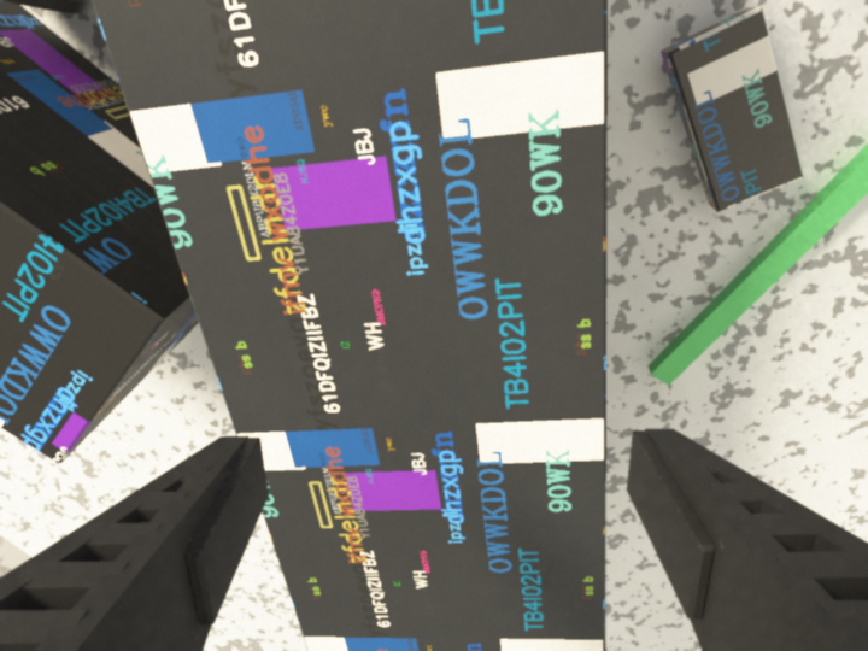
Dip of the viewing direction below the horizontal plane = 62 degrees
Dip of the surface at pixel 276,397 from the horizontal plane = 0 degrees
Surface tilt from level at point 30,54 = 90 degrees
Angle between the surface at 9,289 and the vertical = 90 degrees
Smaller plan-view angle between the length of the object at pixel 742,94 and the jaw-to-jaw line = 65 degrees
